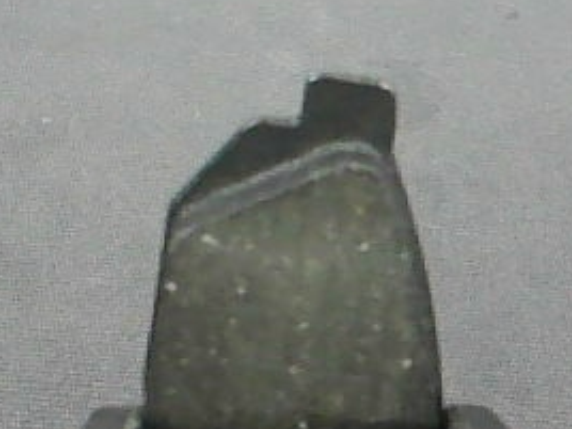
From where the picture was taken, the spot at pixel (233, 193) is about 5.1 in away.
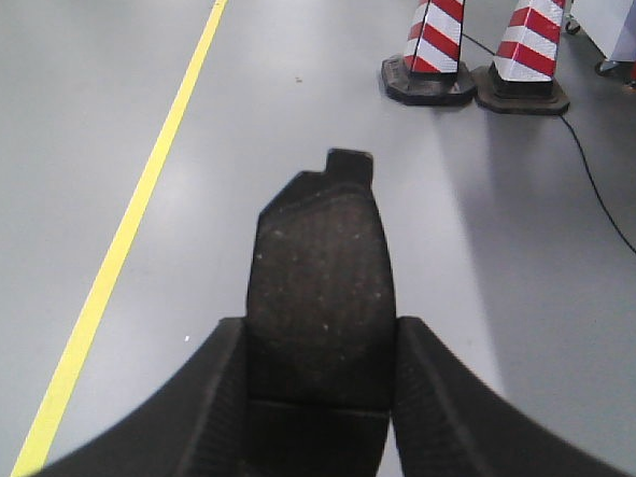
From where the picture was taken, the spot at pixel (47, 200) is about 65.1 in away.
